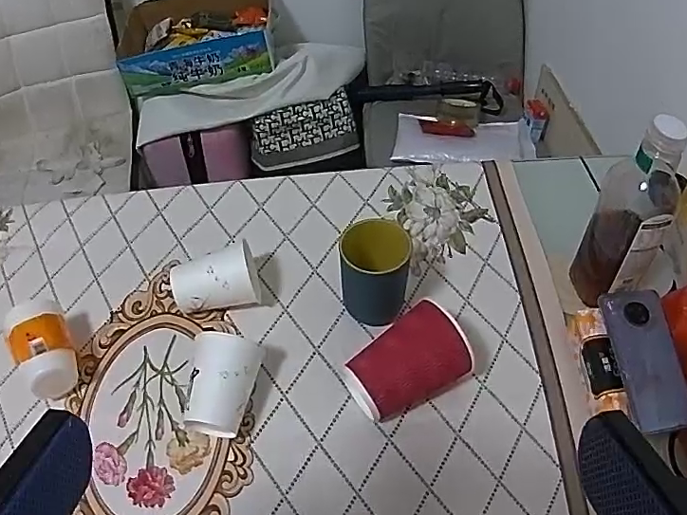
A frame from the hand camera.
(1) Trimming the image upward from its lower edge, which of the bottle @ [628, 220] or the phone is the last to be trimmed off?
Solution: the bottle
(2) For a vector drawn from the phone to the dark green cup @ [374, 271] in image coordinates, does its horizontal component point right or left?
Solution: left
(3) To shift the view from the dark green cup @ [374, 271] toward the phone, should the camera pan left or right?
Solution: right
